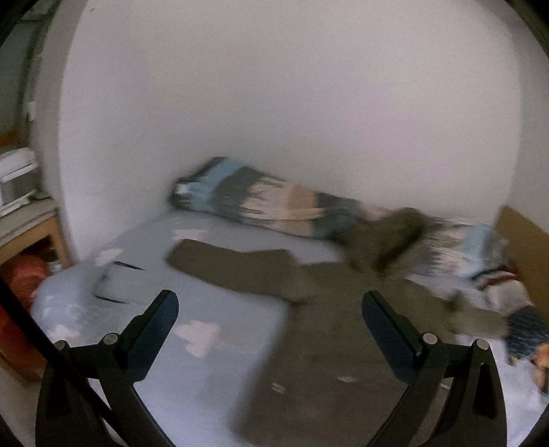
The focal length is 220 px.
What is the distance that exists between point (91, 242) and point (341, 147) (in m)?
1.228

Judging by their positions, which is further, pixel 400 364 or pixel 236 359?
pixel 236 359

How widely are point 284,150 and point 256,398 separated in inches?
46.85

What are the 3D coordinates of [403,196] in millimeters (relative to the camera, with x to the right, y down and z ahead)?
(732, -156, 1078)

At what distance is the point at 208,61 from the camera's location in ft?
2.599

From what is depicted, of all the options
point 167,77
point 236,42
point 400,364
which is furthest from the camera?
point 236,42

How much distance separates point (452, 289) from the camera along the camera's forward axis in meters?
0.592

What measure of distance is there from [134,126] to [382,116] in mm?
1152

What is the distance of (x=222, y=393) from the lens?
0.914 ft

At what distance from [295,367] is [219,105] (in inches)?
45.85

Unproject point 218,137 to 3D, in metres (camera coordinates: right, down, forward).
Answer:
(-0.306, -0.476, 1.112)

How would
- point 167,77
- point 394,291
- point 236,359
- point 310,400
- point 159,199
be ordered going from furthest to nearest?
point 159,199
point 167,77
point 394,291
point 236,359
point 310,400

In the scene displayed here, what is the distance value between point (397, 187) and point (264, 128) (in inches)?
33.12

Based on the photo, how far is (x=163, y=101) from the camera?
0.665 meters

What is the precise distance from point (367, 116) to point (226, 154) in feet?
2.765

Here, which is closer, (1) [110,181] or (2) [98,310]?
(2) [98,310]

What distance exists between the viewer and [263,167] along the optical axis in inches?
50.94

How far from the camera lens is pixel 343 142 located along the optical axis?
1.094 meters

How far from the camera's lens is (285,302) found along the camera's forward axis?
1.677 feet

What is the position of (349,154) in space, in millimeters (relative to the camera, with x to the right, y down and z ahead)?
(415, -382, 1106)

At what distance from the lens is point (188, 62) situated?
684 mm

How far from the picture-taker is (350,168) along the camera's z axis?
1134 mm

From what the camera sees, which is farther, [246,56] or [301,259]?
[246,56]
